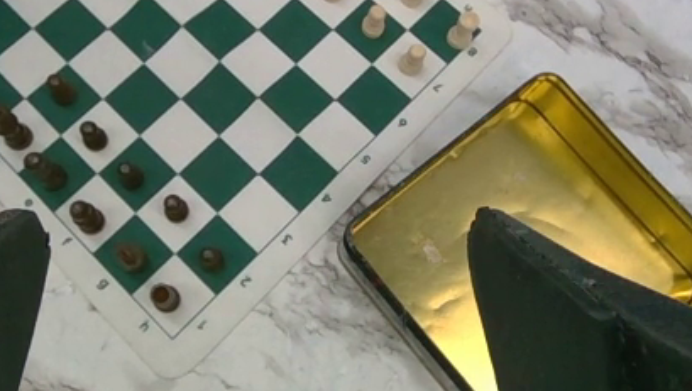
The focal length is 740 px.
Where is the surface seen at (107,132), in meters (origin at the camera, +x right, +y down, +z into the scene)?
(-0.159, -0.042, 0.475)

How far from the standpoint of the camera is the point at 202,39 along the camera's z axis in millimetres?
497

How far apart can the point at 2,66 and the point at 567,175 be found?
15.28 inches

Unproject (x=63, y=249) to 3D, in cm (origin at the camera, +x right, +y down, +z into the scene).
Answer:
(-17.9, 3.4, 45.5)

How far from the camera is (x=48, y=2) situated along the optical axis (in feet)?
1.609

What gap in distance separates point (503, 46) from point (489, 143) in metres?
0.074

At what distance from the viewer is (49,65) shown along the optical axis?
48.1cm

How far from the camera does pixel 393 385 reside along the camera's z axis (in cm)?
46.2

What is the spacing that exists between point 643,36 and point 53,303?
443 mm

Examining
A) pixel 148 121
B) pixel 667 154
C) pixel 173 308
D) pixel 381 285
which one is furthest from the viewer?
pixel 667 154

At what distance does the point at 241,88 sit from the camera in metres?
0.492

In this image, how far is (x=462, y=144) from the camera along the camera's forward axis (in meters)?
0.497

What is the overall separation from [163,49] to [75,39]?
2.43 inches

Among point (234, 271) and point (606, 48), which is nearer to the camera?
point (234, 271)

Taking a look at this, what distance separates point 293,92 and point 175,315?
16.5 centimetres

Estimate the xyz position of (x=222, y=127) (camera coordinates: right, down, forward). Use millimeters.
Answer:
(-83, -46, 484)

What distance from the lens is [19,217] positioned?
0.132 metres

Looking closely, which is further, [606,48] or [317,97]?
[606,48]

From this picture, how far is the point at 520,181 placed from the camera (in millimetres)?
497

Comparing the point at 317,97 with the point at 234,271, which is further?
the point at 317,97

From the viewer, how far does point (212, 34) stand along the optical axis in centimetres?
49.8

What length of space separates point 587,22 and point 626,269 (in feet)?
0.577

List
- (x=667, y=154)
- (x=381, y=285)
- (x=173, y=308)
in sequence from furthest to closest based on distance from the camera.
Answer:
1. (x=667, y=154)
2. (x=173, y=308)
3. (x=381, y=285)
